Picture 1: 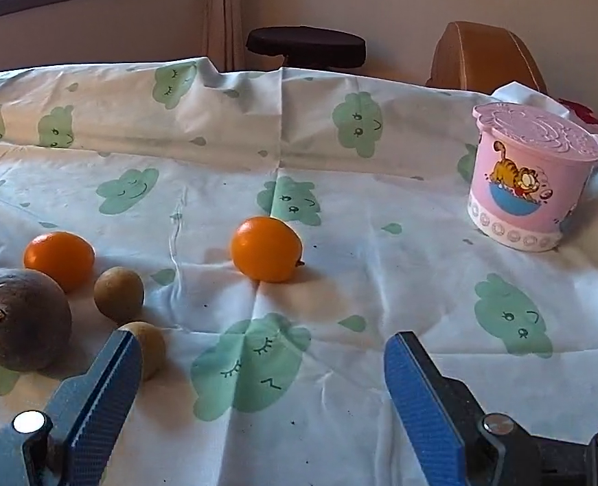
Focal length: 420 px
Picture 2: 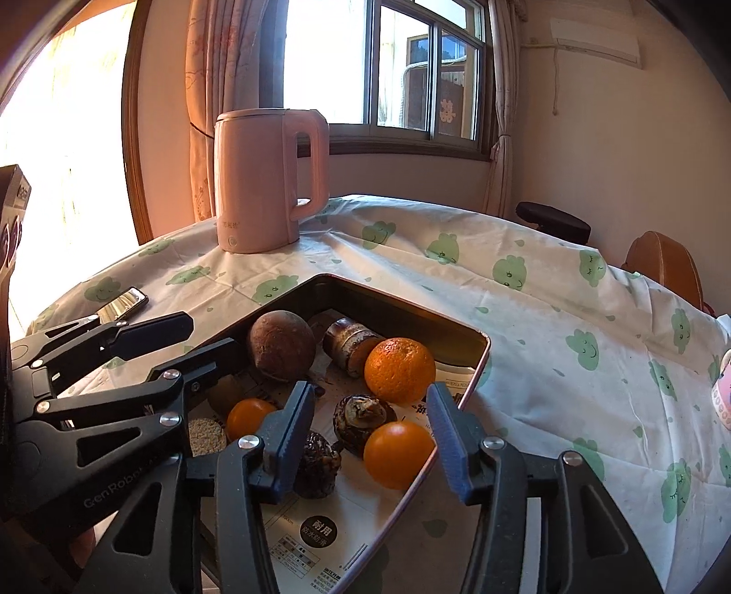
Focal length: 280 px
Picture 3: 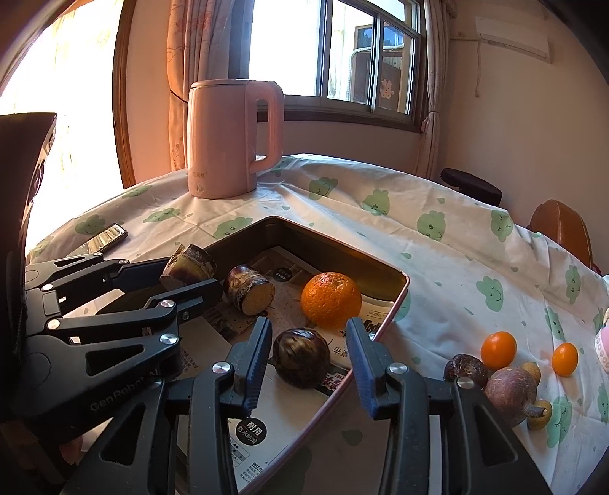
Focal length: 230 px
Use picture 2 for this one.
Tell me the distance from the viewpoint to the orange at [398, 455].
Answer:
around 11.3 centimetres
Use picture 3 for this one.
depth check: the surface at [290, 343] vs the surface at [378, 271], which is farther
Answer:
the surface at [378, 271]
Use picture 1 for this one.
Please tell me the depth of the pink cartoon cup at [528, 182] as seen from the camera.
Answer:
around 25.0 centimetres
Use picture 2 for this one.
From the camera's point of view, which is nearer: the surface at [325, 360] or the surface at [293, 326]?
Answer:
the surface at [293, 326]
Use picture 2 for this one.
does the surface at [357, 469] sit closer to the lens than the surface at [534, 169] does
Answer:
yes
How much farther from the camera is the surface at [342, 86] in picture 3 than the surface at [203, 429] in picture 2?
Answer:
114.6 centimetres
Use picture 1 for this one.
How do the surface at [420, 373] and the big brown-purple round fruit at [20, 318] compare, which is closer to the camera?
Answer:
the surface at [420, 373]
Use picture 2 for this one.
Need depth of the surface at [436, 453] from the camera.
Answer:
around 10.8 centimetres
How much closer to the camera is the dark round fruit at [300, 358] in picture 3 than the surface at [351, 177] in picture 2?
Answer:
111.0 centimetres
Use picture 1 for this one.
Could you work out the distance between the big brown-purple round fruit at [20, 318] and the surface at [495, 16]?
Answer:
around 245.3 centimetres
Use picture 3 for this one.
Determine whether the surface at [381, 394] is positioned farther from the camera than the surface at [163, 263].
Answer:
no
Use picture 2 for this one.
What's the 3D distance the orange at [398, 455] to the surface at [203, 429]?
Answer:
around 10.3 centimetres
